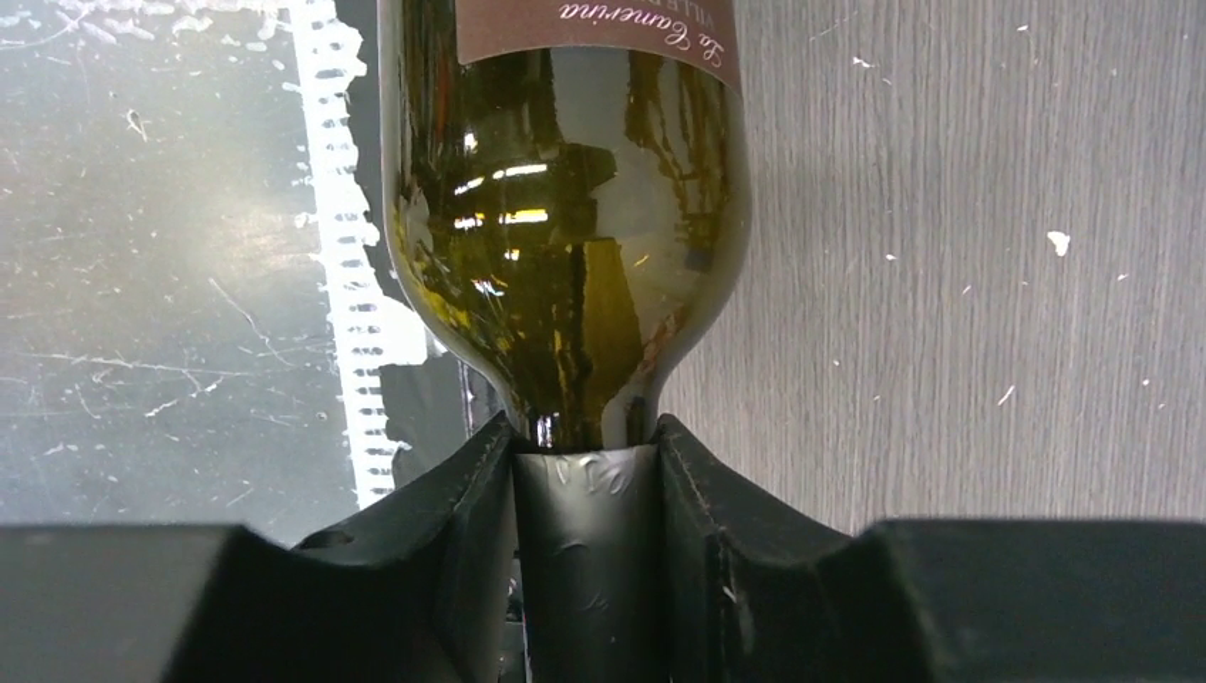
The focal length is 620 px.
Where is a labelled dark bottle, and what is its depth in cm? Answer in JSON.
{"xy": [566, 231], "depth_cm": 10.4}
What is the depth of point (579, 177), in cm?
10.3
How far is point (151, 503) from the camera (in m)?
0.355
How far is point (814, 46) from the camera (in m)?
0.246
